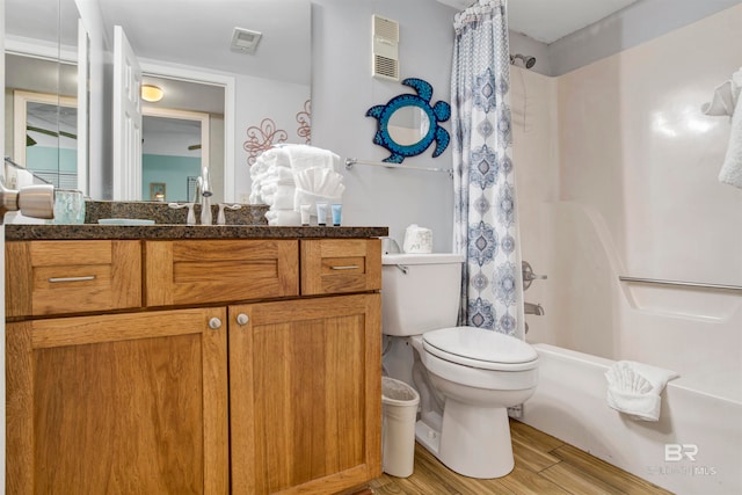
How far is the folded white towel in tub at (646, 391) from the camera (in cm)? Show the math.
Endpoints: (604, 373), (664, 389)
Physical span ≈ 22.9 cm
Apparent span = √((664 - 604)² + (389 - 373)²) = 62 px
Focal length ≈ 410 px
Distance from the camera = focal length × physical span / apparent span = 410 × 22.9 / 62 = 151.4 cm
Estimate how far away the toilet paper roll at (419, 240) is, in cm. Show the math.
Endpoints: (403, 239), (433, 239)
Physical span ≈ 14.0 cm
Apparent span = 433 - 403 = 30 px
Distance from the camera = focal length × physical span / apparent span = 410 × 14.0 / 30 = 191.3 cm
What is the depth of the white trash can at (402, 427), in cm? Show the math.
Endpoints: (399, 380), (399, 478)
Physical span ≈ 37.2 cm
Apparent span = 478 - 380 = 98 px
Distance from the camera = focal length × physical span / apparent span = 410 × 37.2 / 98 = 155.6 cm
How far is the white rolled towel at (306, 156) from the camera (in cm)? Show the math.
Endpoints: (287, 158), (340, 158)
Physical span ≈ 20.0 cm
Apparent span = 340 - 287 = 53 px
Distance from the camera = focal length × physical span / apparent span = 410 × 20.0 / 53 = 154.7 cm
